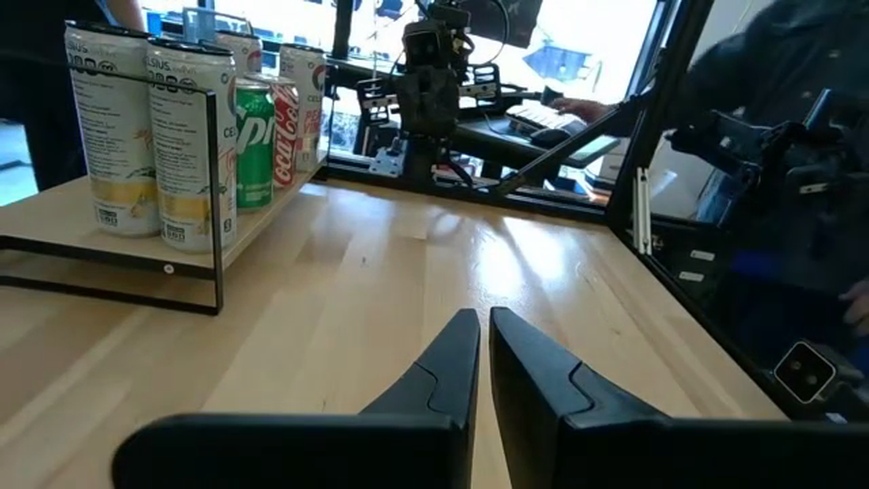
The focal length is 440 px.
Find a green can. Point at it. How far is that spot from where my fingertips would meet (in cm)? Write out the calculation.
Where the fingertips would meet: at (479, 326), depth ≈ 11.0 cm
Green can: at (254, 106), depth ≈ 40.4 cm
Ahead = object depth − fingertip depth = 40.4 − 11.0 = 29.4 cm
Right of the fingertips ≈ -18.0 cm
Down from the fingertips ≈ -15.1 cm
Straight-line distance = √(ahead² + right² + down²) = √(29.4² + (-18.0)² + (-15.1)²) = 37.6 cm
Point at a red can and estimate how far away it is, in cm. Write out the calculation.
Position in the image: (285, 94)
Edges: (270, 75), (294, 175)
Apparent size = √((294 − 270)² + (175 − 75)²) = 103 px
Real size ≈ 11.4 cm
Depth = focal length × real size / apparent size = 440 × 11.4 / 103 = 48.7 cm
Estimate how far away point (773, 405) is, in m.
0.397
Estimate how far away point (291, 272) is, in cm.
44.7
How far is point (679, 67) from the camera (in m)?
0.671
